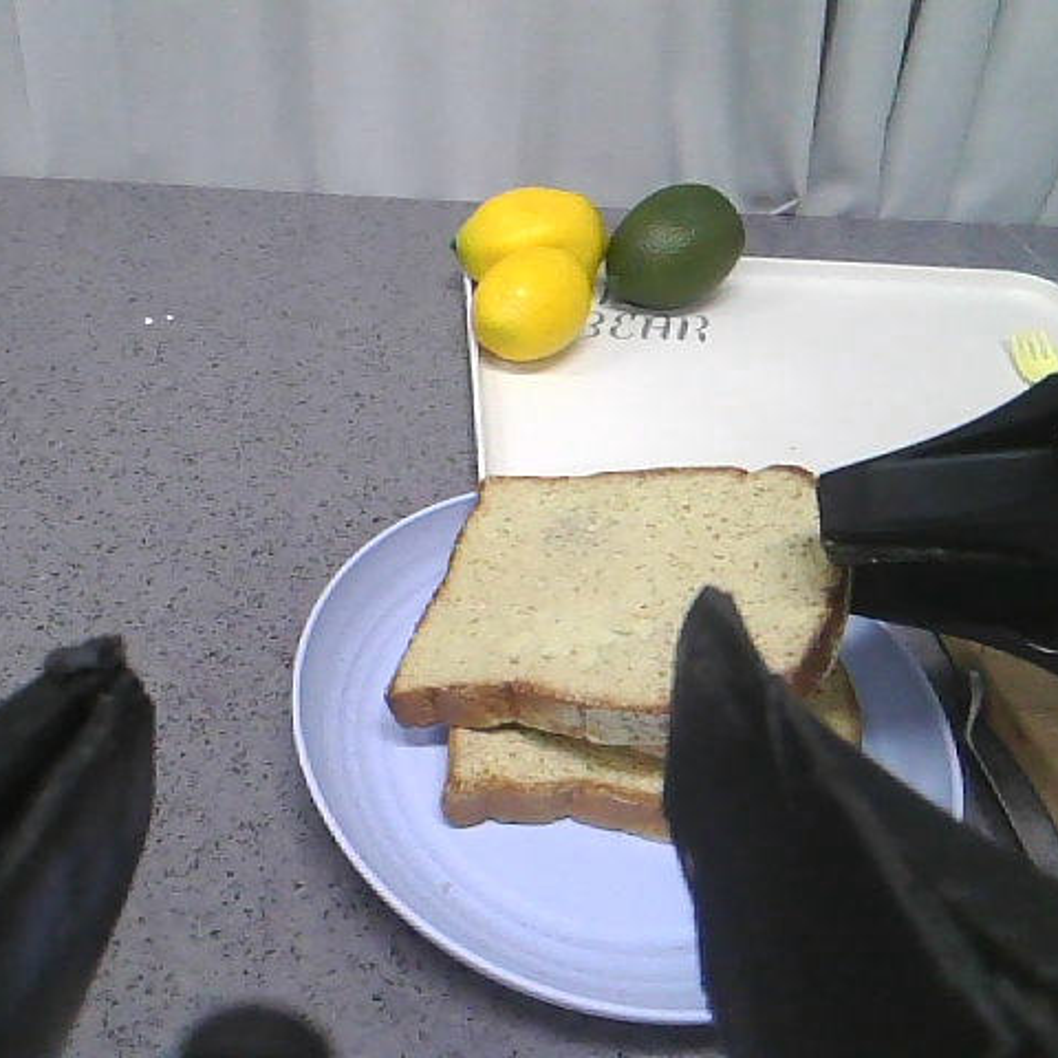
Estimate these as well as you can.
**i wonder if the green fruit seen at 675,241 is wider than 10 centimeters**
no

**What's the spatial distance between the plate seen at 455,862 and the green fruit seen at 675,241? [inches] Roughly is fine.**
Estimated: 15 inches.

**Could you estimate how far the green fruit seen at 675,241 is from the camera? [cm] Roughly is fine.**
It's roughly 60 centimeters from the lens.

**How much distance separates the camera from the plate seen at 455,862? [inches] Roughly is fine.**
Roughly 14 inches from the viewpoint.

